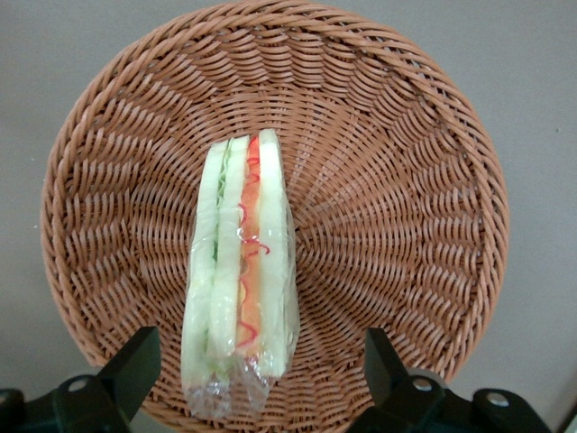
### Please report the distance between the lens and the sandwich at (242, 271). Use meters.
The sandwich at (242, 271) sits about 0.17 m away.

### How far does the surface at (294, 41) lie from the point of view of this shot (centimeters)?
Approximately 21 cm.

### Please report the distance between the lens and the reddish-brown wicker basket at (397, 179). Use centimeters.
I'd estimate 25 cm.

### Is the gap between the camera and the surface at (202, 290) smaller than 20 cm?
yes

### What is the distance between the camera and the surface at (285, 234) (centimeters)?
That's 19 cm.

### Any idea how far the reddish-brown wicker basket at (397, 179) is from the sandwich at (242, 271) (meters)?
Roughly 0.14 m in a straight line.

